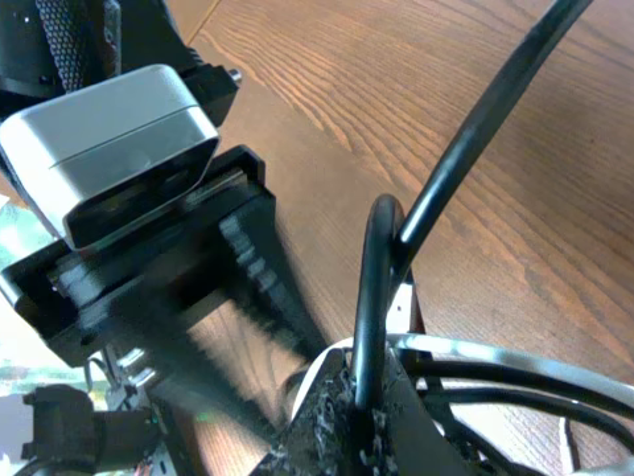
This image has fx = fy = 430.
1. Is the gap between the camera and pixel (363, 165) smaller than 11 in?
Nope
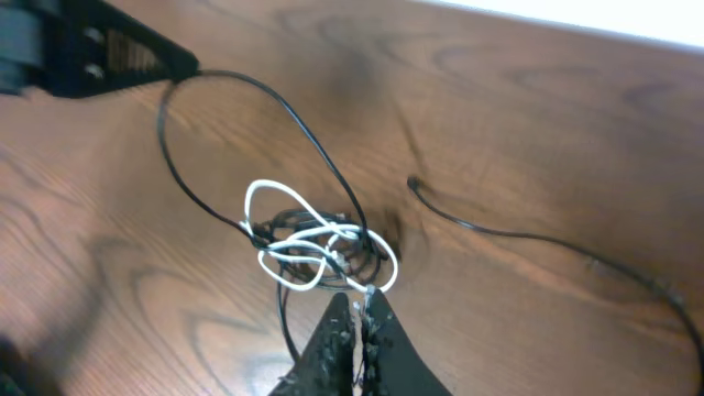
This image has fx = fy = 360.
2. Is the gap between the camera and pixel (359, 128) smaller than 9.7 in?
Nope
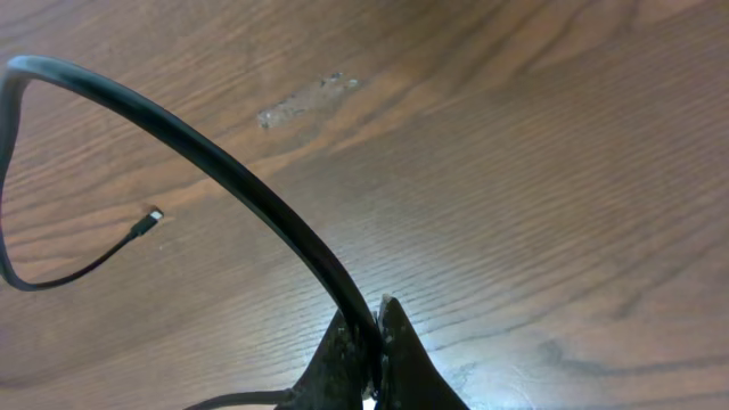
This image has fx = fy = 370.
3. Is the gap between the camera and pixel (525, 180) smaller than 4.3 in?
Nope
